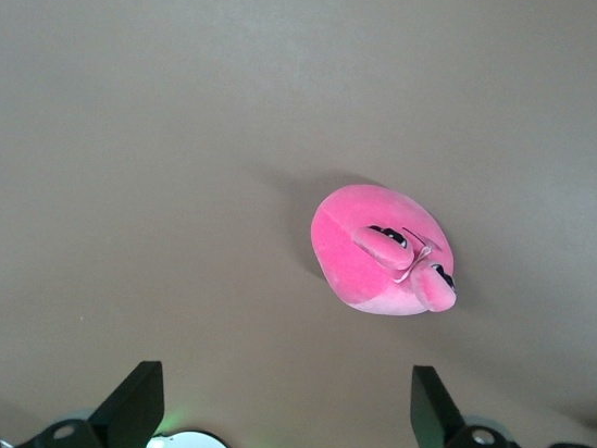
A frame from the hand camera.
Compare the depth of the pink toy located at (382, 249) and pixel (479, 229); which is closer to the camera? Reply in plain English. Of the pink toy located at (382, 249) and pixel (479, 229), nearest the camera position is the pink toy located at (382, 249).
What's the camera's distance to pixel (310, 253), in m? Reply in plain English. The depth of pixel (310, 253) is 0.608 m.
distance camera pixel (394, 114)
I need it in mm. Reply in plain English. From the viewpoint of this photo, pixel (394, 114) is 552 mm away.
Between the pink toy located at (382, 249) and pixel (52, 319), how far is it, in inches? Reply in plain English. In the real scene, pixel (52, 319) and the pink toy located at (382, 249) are separated by 23.0 in, point to point.
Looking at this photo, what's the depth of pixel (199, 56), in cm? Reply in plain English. The range from the camera to pixel (199, 56) is 57.7 cm.
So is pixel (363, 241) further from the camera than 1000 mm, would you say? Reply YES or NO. NO
